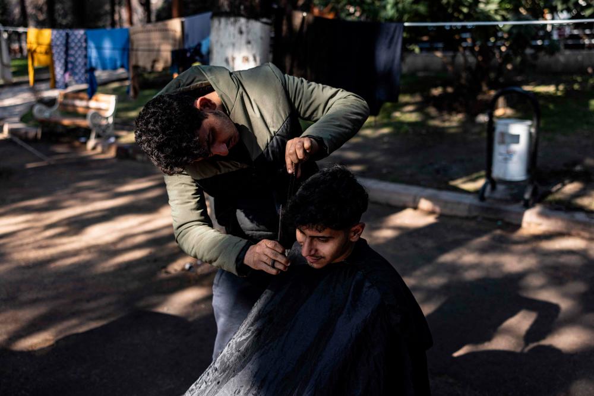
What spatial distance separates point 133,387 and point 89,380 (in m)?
0.28

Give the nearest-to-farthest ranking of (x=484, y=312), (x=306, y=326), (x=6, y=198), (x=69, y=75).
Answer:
1. (x=306, y=326)
2. (x=484, y=312)
3. (x=6, y=198)
4. (x=69, y=75)

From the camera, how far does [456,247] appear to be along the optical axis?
5.15 meters

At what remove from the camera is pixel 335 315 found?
212cm

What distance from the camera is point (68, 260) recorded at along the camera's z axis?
17.1 ft

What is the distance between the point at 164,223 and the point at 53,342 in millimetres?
2329

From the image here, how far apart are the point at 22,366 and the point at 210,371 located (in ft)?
6.31

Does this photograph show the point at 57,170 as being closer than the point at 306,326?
No

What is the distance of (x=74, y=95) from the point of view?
10.7 m

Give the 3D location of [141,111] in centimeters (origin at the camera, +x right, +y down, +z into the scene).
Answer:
(-51, -29, 201)

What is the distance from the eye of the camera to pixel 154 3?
123 ft

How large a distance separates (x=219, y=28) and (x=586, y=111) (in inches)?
260

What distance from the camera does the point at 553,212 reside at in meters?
5.47

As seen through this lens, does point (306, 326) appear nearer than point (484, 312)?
Yes

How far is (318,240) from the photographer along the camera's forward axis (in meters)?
2.11

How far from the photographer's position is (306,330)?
2150mm

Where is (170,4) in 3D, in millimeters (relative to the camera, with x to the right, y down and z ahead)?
(-4501, -6873, 21516)

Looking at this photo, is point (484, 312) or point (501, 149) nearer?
point (484, 312)

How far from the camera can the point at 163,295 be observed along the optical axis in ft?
14.9

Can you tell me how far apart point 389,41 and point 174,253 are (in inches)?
113

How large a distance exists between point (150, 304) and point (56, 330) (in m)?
0.66

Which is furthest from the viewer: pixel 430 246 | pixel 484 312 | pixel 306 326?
pixel 430 246

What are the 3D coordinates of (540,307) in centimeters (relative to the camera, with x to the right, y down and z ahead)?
(164, 73, 407)
